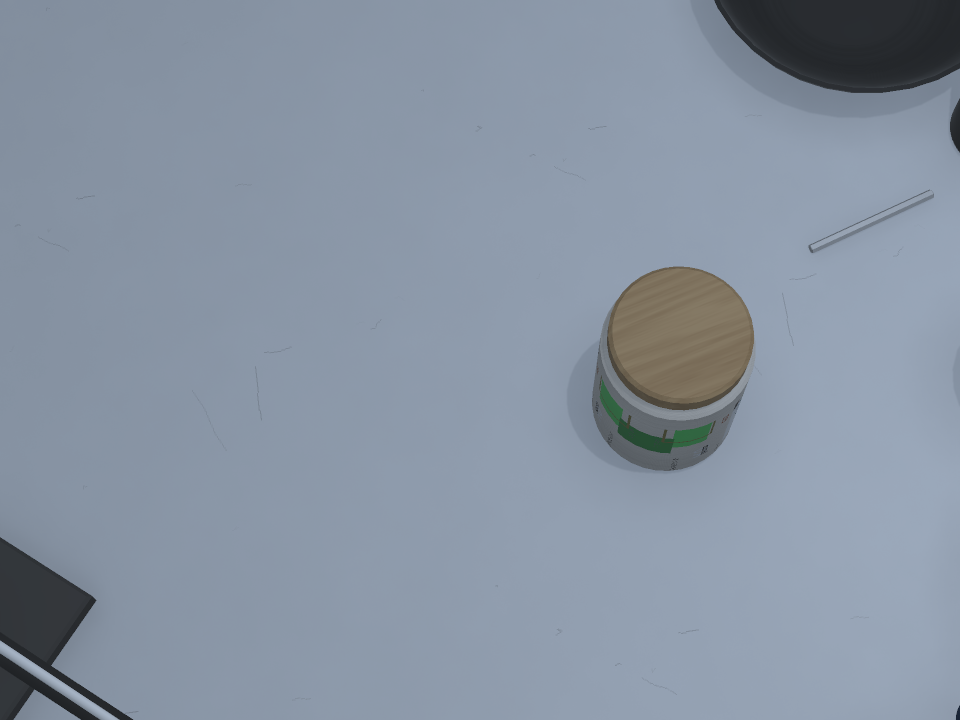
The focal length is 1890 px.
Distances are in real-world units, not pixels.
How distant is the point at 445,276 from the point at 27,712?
0.330m

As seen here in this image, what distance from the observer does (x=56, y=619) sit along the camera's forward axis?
1002 millimetres

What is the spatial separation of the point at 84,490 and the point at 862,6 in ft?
1.753

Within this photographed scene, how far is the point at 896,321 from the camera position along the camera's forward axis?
1.067 metres

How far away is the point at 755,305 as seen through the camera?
1.072m

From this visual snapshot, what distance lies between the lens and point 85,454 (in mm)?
1048

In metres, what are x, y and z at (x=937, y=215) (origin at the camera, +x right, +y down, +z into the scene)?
(0.263, -0.083, 1.088)

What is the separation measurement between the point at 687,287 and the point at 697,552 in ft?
0.527

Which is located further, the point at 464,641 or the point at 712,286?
the point at 464,641

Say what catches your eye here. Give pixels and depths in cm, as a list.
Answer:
- jar [672, 368]: 93.5 cm

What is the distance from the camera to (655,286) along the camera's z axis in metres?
0.949

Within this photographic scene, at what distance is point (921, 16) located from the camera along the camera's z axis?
112.5 cm

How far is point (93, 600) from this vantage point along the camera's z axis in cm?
101.4

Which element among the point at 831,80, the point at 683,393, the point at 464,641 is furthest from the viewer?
the point at 831,80

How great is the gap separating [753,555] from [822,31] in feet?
1.054

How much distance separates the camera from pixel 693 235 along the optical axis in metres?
1.086

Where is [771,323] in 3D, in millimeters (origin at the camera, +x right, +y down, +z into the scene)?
(164, -21, 1068)

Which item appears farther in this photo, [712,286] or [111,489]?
[111,489]
